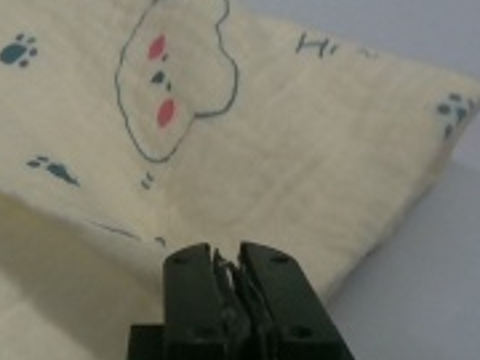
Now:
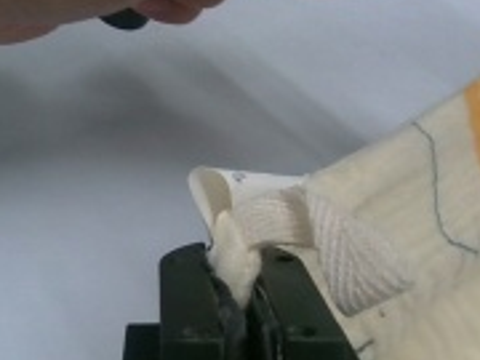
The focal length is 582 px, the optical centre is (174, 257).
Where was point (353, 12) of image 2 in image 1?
out of view
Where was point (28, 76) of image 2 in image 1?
out of view
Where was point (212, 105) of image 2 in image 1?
out of view
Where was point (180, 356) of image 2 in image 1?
on the gripper
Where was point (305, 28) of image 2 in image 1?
out of view
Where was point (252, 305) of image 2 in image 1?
on the gripper
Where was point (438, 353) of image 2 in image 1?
out of view
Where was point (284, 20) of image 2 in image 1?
out of view
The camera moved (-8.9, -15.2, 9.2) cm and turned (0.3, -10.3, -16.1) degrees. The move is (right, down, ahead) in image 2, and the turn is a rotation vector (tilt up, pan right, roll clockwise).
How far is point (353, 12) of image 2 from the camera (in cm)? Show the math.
In image 1: out of view, so can't triangulate
Depth by eye ≈ 25.1 cm
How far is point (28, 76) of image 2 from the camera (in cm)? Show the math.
In image 1: out of view, so can't triangulate
Depth by eye ≈ 23.8 cm
